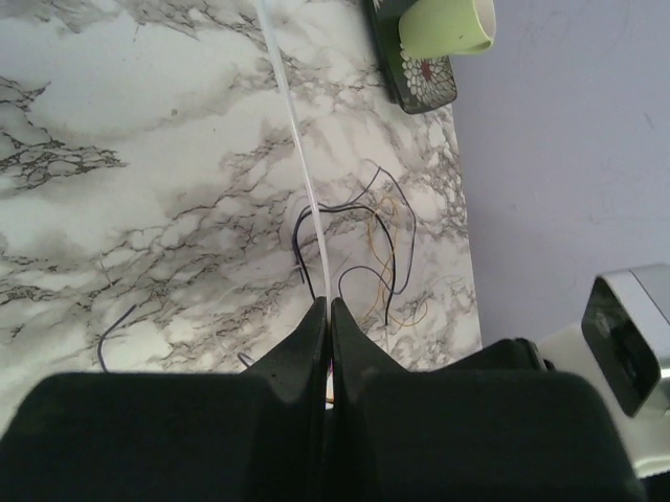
Query: What is the distance between the camera and the point at [265, 168]?
Result: 354 millimeters
Query: The point at [169, 23] vs the point at [460, 416]: is the first one nearer the camera? Reply YES or NO.
Result: NO
Query: What is the distance between the point at [265, 324] and the point at [460, 416], measured point to point?
Result: 321 millimeters
Query: Can you tell how far the point at [455, 316] is from the camera?
Result: 635 millimeters
Query: How far does the camera sit from the point at [63, 159]?
Result: 235 millimeters
